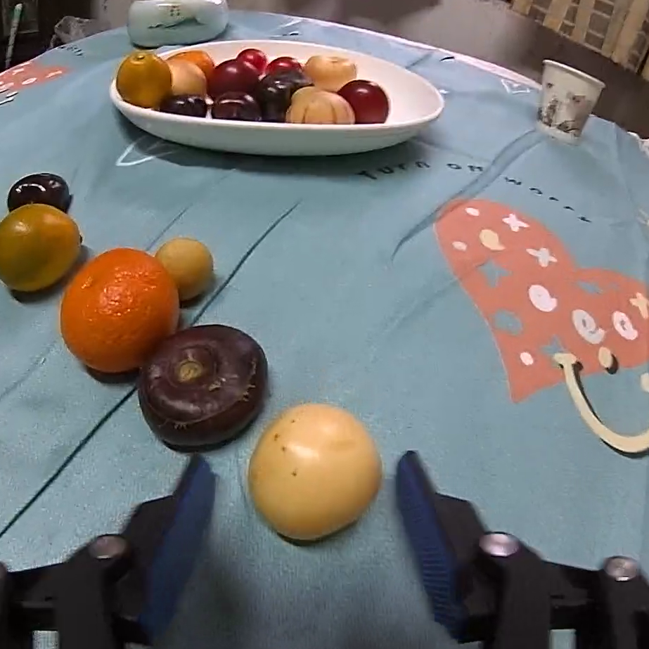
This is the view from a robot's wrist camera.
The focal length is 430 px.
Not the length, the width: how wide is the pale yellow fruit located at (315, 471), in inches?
My estimate is 1.4 inches.
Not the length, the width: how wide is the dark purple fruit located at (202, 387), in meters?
Close to 0.041 meters.
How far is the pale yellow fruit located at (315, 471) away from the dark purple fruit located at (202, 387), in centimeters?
Straight line: 4.6 centimeters.
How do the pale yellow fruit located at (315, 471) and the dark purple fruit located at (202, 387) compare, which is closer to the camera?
Closer: the pale yellow fruit
